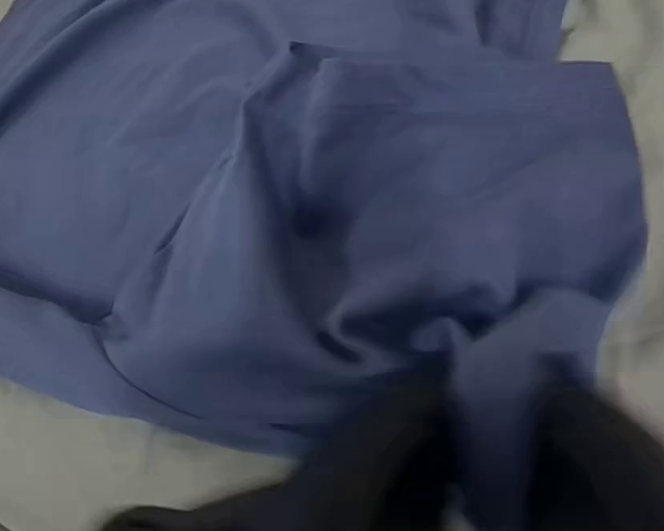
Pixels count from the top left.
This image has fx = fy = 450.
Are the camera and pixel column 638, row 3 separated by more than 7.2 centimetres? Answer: yes
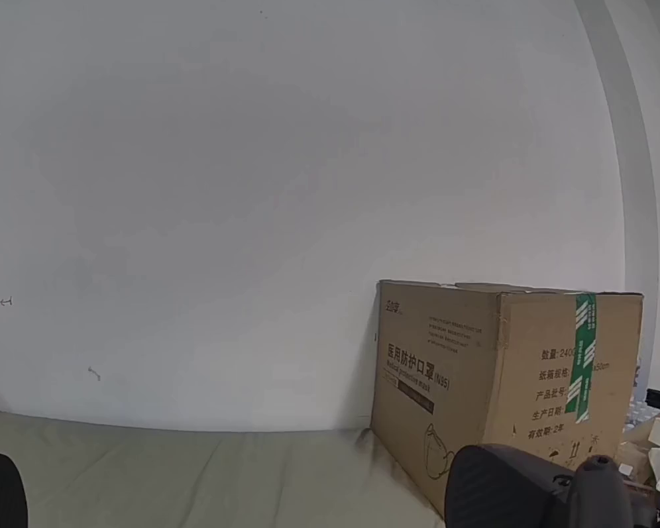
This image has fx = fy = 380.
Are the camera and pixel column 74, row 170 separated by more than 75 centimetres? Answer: yes
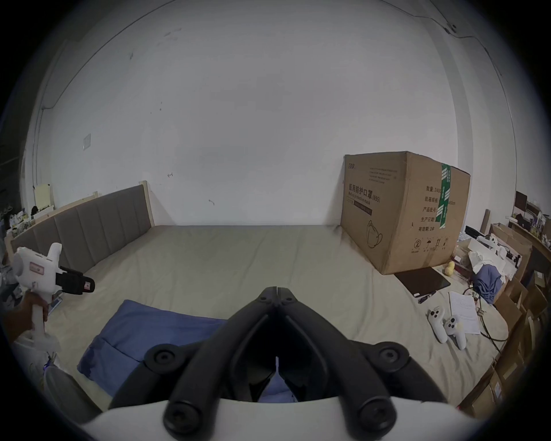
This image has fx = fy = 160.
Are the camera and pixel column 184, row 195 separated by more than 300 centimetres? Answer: no
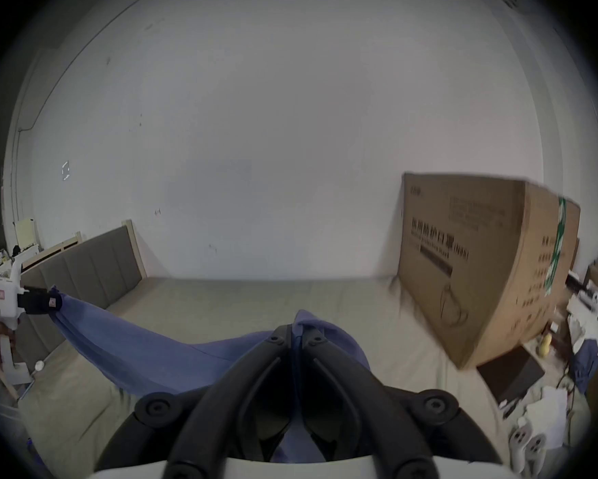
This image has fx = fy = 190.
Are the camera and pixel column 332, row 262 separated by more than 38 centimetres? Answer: yes
